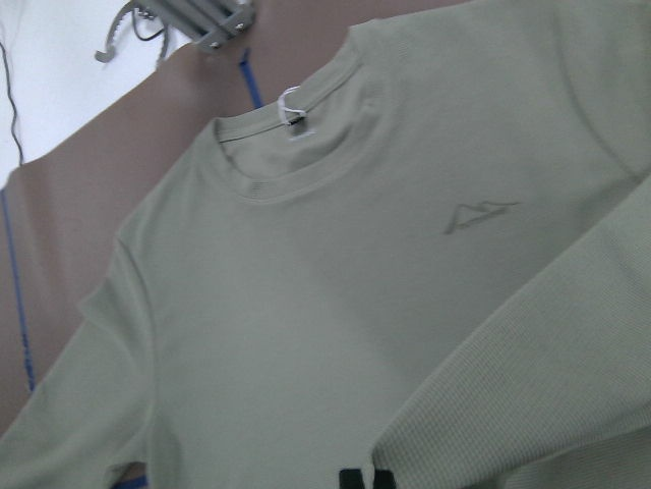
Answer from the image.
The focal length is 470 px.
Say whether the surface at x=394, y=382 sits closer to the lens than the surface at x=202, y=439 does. yes
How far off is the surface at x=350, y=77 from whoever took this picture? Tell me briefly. Maybe 41.3 cm.
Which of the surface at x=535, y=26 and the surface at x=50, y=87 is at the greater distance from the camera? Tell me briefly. It would be the surface at x=50, y=87.
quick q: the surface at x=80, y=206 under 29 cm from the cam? no
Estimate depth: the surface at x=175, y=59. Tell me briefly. Looks like 50.7 cm.
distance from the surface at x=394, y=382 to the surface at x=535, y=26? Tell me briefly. They're about 28.7 cm apart.
